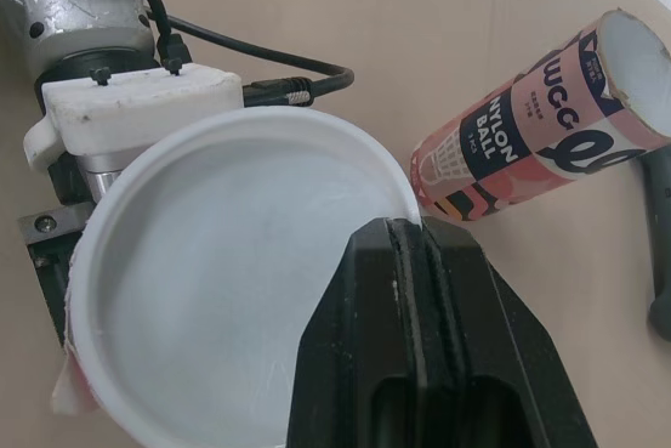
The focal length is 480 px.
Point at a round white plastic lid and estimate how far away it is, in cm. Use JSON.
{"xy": [209, 253], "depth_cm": 10.4}
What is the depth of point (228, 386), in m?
0.10
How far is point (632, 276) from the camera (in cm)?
40.1
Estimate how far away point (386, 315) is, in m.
0.06
